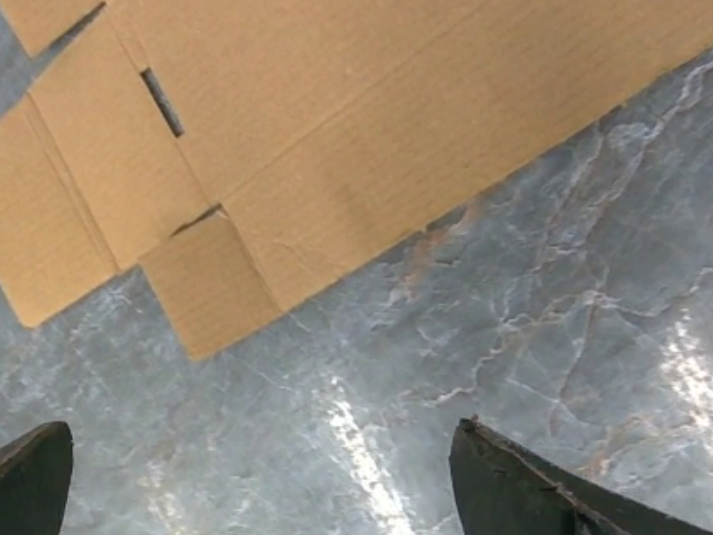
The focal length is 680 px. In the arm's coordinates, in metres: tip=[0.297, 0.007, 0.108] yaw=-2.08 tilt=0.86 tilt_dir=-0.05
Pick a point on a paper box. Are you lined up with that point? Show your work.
Paper box: pixel (375, 64)
Spot straight below the gripper: (386, 375)
Offset right in the image ≈ -0.004 m
Offset up in the image ≈ 0.103 m
Image right, in the arm's axes = (cos(yaw), sin(yaw)) = (cos(-2.08), sin(-2.08)) = (-0.487, -0.873)
Image up, in the arm's axes = (-sin(yaw), cos(yaw)) = (0.873, -0.487)
Move = offset right × image right + offset up × image up = -0.004 × (-0.487, -0.873) + 0.103 × (0.873, -0.487) = (0.092, -0.047) m
Target = tip + move = (0.297, 0.007) + (0.092, -0.047) = (0.389, -0.040) m
Distance to move = √(0.092² + (-0.047)²) = 0.103 m
Lined up (within 0.02 m)? 0.103 ≥ 0.02, so no
